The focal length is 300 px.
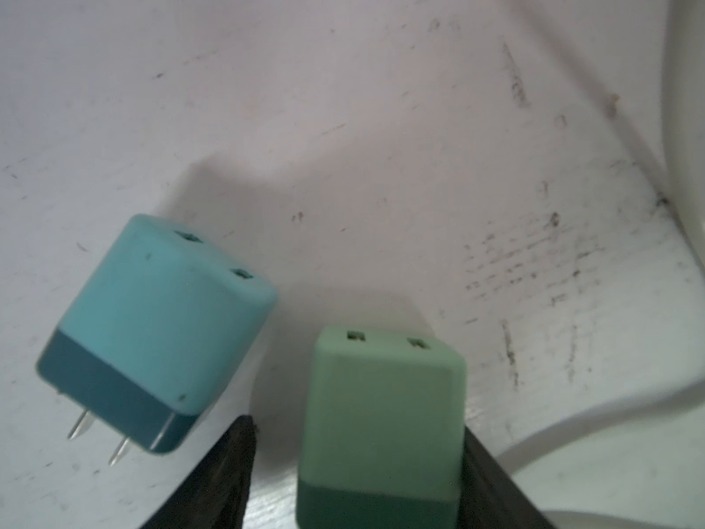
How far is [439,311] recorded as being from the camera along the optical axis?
0.099 meters

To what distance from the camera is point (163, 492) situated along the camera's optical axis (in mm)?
98

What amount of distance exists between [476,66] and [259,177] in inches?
3.12

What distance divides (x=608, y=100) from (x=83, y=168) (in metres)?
0.175

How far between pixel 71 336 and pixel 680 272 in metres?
0.179

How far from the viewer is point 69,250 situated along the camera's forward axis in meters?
0.096

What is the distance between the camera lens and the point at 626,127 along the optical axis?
3.88 inches

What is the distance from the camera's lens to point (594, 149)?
0.099 meters

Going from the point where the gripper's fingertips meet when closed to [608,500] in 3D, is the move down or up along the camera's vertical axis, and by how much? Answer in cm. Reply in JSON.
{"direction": "down", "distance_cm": 2.4}

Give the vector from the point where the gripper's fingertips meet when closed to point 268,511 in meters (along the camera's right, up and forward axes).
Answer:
(-0.025, -0.028, 0.004)

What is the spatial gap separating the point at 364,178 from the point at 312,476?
7.9 centimetres

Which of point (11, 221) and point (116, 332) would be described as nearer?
point (116, 332)

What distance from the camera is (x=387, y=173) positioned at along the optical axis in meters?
0.098

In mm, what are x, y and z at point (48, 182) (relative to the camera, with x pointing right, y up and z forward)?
(-100, 25, 96)

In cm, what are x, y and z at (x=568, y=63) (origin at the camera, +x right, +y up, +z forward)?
(7.1, 6.2, 9.8)

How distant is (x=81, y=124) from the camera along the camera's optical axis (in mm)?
96

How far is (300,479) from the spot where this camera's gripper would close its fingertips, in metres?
0.025

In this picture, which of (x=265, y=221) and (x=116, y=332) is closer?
(x=116, y=332)

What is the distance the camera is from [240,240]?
0.317ft

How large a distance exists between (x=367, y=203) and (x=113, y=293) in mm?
73

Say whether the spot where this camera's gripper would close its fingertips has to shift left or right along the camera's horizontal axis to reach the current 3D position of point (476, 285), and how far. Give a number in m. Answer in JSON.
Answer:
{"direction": "right", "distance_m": 0.043}

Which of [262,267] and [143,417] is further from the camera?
[262,267]

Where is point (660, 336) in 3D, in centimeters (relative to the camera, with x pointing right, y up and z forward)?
(10.2, -2.2, 10.0)

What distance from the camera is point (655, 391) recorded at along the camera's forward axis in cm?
10.0
